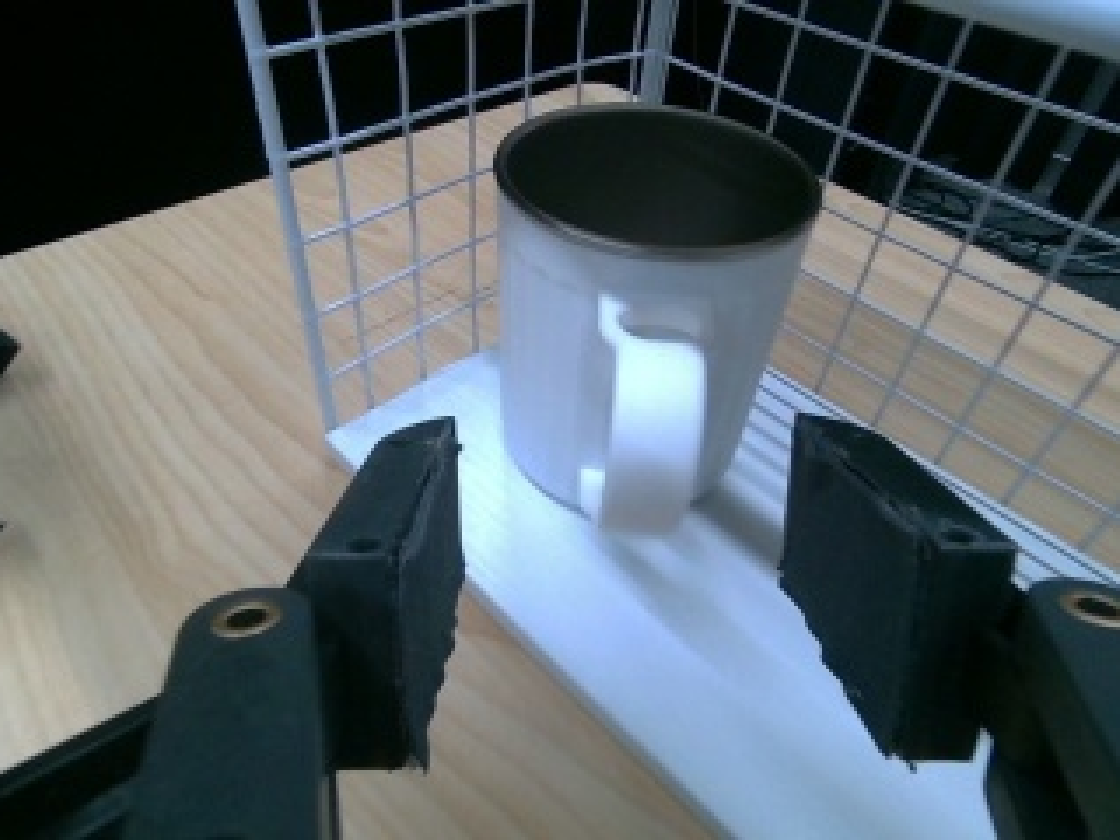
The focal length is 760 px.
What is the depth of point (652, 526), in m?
0.175
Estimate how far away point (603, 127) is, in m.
0.234
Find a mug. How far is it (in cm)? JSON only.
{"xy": [659, 204], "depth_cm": 24.5}
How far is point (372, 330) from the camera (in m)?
0.333
